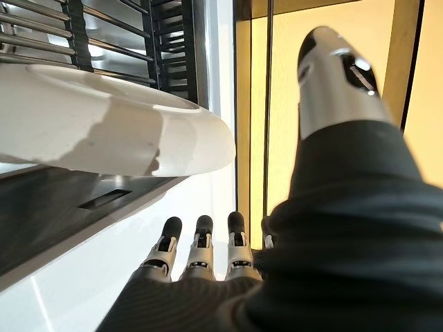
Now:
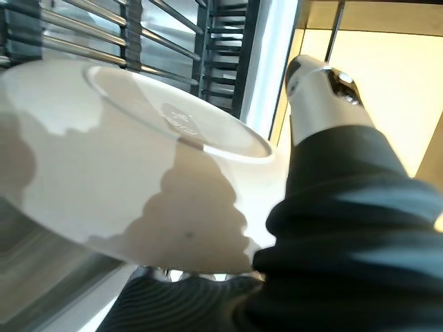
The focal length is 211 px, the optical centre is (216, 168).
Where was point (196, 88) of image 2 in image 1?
[155, 86]
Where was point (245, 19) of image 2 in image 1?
[183, 17]
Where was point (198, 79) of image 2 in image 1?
[155, 78]
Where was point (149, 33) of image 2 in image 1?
[97, 42]
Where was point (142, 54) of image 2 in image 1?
[93, 60]
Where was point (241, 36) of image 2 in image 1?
[183, 32]
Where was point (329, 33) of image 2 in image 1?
[265, 17]
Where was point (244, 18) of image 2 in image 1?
[182, 17]
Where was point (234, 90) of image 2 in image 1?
[188, 81]
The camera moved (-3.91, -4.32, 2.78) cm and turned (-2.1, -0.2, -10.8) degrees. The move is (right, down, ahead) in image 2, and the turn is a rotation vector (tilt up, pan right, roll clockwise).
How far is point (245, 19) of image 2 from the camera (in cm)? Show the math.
Match in image 1: (183, 17)
Lens distortion: small
With the camera's turn undone = (183, 17) rotated by (2.1, 0.2, 10.8) degrees = (213, 1)
Disparity in x = 213 - 245 = -32 px
Pixels from centre = 213 - 216 = -3 px
Depth = (focal length × move right - pixels from centre × move ahead) / disparity = (211 × (-3.91) - (-3) × 2.78) / (-32) = (-825.01 - (-8.34)) / (-32) = -816.67 / (-32) = 25.5 cm
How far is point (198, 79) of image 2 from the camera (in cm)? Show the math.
Match in image 1: (155, 78)
Lens distortion: small
With the camera's turn undone = (155, 78) rotated by (2.1, 0.2, 10.8) degrees = (174, 59)
Disparity in x = 174 - 198 = -24 px
Pixels from centre = 174 - 216 = -42 px
Depth = (focal length × move right - pixels from centre × move ahead) / disparity = (211 × (-3.91) - (-42) × 2.78) / (-24) = (-825.01 - (-116.76)) / (-24) = -708.25 / (-24) = 29.5 cm
